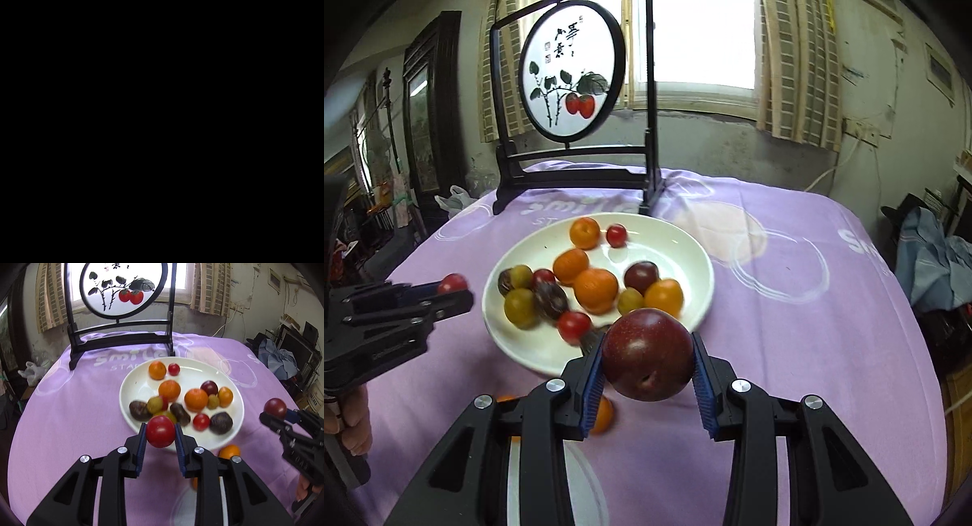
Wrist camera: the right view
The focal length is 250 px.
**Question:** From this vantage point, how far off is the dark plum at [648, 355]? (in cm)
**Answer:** Maybe 9.1 cm.

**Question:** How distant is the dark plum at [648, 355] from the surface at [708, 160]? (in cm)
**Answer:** Around 103.9 cm.

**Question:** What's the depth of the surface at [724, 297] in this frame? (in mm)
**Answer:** The camera is 270 mm from the surface at [724, 297].

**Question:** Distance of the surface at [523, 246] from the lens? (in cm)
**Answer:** The camera is 31.0 cm from the surface at [523, 246].

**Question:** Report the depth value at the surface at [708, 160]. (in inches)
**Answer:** Estimated at 37.7 in.

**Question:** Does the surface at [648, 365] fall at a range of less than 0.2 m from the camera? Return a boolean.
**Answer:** true

